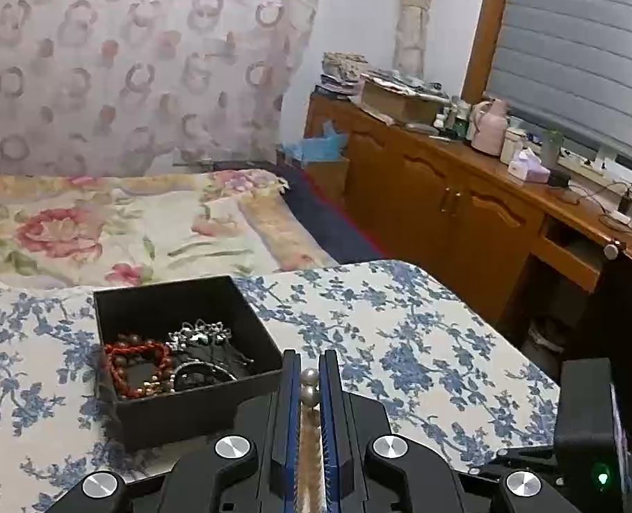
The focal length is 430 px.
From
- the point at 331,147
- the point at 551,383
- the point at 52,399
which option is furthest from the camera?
the point at 331,147

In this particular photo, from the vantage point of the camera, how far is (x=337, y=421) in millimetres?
88

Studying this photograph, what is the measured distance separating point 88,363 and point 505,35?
2.16 m

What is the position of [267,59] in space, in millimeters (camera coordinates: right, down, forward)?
(-253, -1033, 2067)

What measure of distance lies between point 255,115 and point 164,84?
527 millimetres

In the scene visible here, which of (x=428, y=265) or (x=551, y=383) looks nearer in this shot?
(x=551, y=383)

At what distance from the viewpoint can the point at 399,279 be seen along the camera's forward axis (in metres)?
0.56

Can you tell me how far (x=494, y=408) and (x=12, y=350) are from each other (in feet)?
1.51

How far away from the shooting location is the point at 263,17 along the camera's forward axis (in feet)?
6.34

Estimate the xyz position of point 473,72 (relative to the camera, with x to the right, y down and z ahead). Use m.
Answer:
(0.780, -0.909, 1.881)

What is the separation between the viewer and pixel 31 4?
4.411 ft

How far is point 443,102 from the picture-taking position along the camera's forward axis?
1854mm

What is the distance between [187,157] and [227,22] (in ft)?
2.42

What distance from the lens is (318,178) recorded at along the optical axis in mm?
2017

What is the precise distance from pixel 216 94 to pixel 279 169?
2.227 ft

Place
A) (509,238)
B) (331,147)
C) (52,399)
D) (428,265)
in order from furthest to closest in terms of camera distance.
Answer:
1. (331,147)
2. (428,265)
3. (509,238)
4. (52,399)

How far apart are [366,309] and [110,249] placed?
767mm

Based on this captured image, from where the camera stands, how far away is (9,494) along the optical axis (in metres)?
0.20

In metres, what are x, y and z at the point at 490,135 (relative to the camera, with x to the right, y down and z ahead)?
(0.737, -0.508, 1.652)

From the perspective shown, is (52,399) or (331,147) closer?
(52,399)

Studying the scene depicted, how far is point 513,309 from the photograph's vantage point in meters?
1.46

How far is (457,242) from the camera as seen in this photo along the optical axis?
1.60 metres

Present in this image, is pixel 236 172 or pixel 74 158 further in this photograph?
pixel 74 158
